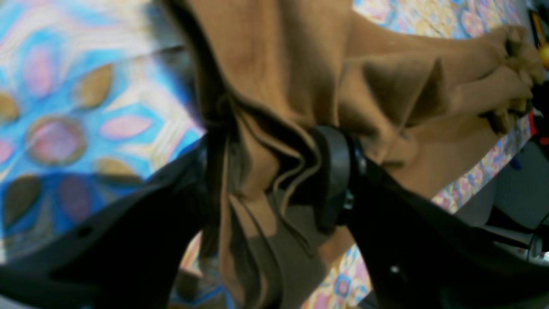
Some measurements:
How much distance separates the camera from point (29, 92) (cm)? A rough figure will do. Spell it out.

Eight centimetres.

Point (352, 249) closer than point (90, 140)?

No.

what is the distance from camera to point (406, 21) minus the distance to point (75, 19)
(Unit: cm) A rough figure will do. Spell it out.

Thirteen centimetres.

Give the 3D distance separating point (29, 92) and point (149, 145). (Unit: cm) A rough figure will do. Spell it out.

Four centimetres.

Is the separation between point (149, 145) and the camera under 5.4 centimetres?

No.

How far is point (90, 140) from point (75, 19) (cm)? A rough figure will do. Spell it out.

Five centimetres.

